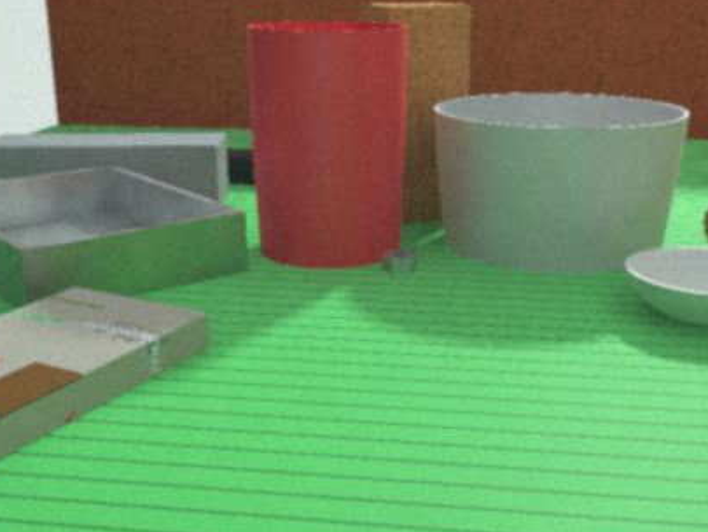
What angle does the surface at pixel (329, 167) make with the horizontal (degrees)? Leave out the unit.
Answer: 89
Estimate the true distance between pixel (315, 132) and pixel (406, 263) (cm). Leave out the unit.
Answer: 9.5
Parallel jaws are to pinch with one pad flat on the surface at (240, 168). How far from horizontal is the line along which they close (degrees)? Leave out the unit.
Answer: 0
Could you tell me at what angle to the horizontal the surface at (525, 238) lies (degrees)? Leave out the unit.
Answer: 83
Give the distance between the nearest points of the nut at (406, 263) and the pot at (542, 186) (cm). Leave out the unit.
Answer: 3.9
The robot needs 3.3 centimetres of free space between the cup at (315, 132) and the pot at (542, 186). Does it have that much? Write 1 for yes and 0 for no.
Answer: 0
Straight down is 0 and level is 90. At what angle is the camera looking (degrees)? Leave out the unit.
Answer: 73
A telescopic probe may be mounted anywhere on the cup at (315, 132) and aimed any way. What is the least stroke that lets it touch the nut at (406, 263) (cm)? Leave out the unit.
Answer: 0.9
